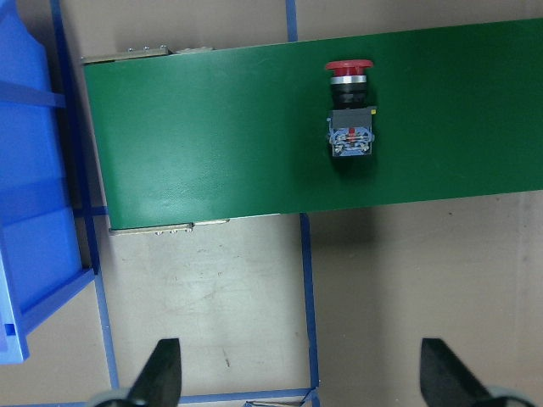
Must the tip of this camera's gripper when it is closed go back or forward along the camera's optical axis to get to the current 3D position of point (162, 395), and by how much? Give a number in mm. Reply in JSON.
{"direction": "back", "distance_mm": 38}

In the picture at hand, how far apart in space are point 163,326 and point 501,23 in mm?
455

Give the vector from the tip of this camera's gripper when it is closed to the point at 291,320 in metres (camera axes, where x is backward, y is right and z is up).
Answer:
(-0.297, 0.008, -0.077)

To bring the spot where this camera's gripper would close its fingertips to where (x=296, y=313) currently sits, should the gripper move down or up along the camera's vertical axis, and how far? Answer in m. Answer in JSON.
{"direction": "down", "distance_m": 0.068}

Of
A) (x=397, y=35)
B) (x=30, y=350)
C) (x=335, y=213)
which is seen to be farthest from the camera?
(x=30, y=350)

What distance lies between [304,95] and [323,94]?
0.056 ft

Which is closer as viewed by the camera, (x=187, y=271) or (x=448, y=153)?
(x=448, y=153)

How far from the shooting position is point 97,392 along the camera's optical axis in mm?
474

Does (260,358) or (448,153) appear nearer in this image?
(448,153)

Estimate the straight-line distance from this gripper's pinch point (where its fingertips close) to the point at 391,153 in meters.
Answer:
0.238

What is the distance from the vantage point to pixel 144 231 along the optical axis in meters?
0.367

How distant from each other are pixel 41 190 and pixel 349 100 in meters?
0.300

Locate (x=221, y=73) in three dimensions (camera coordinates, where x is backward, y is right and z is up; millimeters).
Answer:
(-344, -45, 115)

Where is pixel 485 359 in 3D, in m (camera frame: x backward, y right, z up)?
(-0.464, 0.251, -0.183)

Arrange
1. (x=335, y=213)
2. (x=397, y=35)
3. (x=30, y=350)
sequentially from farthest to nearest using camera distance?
1. (x=30, y=350)
2. (x=335, y=213)
3. (x=397, y=35)

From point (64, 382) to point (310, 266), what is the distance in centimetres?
32.7

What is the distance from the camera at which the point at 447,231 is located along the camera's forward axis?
43.8 cm

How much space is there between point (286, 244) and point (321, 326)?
107mm

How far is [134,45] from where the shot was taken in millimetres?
406

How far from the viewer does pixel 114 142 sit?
1.163 ft

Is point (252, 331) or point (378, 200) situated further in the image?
point (252, 331)

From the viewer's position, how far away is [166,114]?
0.350 m

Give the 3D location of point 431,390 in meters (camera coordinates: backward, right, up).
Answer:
(-0.136, 0.054, -0.064)

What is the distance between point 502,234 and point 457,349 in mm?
145

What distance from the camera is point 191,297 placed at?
0.452 metres

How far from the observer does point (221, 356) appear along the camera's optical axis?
0.465 meters

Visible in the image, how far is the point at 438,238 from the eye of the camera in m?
0.439
